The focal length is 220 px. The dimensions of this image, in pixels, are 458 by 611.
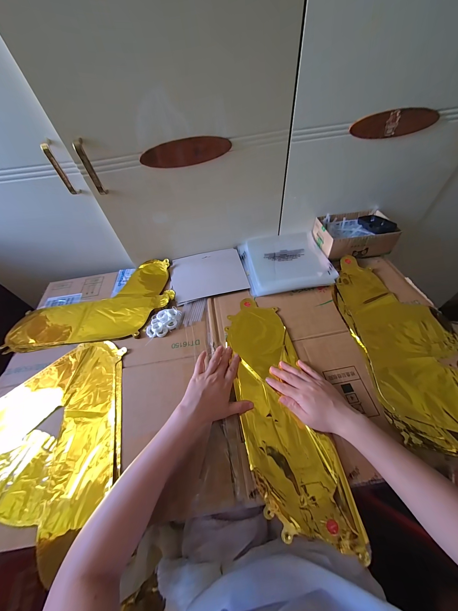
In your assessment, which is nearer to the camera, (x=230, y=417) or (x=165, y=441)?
(x=165, y=441)

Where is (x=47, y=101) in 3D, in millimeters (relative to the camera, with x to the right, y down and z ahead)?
(-332, -373, 395)

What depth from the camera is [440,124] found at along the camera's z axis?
0.558m

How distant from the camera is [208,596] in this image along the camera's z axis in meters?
0.344

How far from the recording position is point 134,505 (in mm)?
271

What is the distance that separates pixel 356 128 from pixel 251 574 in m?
0.884

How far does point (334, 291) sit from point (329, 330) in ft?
0.382

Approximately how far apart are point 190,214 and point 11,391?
61.0 cm

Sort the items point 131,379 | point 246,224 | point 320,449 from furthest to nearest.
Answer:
1. point 246,224
2. point 131,379
3. point 320,449

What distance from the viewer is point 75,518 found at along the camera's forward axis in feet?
1.068

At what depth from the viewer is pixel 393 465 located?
30.5 cm

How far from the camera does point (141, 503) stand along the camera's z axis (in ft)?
0.905

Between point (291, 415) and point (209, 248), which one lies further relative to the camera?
point (209, 248)

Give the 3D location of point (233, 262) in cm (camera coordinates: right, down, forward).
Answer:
(1.2, -12.7, 63.7)

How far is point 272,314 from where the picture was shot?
51.8 cm

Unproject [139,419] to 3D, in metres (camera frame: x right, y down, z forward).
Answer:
(-0.166, 0.213, 0.402)

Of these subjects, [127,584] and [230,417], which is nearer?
[230,417]

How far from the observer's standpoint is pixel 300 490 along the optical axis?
33.0 cm

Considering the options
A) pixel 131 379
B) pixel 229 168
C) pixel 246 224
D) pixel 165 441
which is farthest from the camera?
pixel 246 224

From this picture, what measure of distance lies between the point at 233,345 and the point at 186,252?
1.290ft

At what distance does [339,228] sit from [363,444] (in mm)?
569

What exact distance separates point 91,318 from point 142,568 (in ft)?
2.475

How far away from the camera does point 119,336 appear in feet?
1.687
